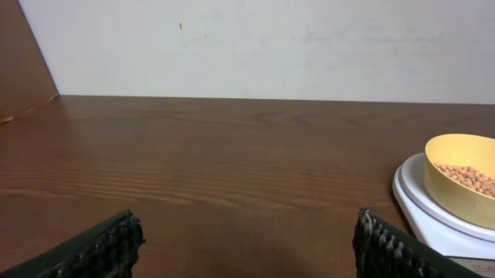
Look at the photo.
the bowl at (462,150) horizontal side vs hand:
Right.
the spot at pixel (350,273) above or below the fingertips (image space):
Below.
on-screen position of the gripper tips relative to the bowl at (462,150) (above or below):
Below.
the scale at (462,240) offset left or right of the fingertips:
Right 212 mm.
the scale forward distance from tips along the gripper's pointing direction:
107 mm.
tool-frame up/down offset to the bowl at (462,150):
Down 74 mm.
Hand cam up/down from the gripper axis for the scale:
Down.
